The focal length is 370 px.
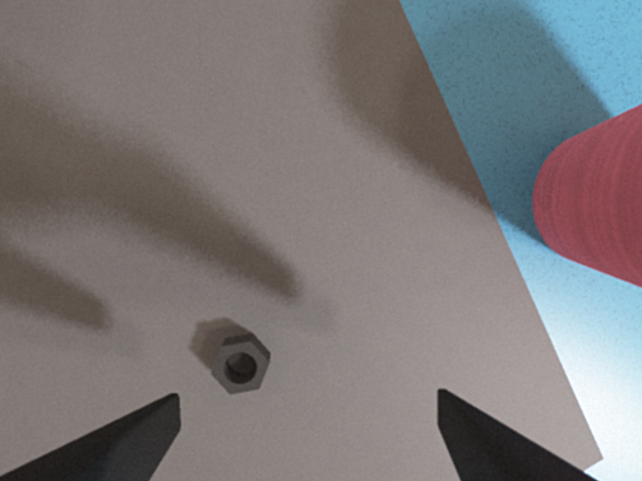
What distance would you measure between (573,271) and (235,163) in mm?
152

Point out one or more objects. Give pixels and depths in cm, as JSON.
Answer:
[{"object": "nut", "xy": [234, 377], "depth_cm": 14.5}]

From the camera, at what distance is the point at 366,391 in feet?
0.512

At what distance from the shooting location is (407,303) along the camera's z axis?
0.155 metres

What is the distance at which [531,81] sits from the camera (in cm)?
15.3

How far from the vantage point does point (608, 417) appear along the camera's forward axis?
0.552ft

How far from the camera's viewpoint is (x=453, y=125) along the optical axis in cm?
15.1

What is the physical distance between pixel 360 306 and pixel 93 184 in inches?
4.40

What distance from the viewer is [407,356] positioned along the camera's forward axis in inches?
6.17

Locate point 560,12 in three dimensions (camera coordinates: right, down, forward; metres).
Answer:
(0.098, -0.093, 0.152)

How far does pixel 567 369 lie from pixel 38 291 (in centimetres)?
22.2

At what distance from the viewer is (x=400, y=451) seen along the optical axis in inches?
6.28

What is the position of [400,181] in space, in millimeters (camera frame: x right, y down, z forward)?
(33, -23, 151)

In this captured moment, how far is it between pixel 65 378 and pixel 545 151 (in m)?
0.214

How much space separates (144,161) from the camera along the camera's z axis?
142mm
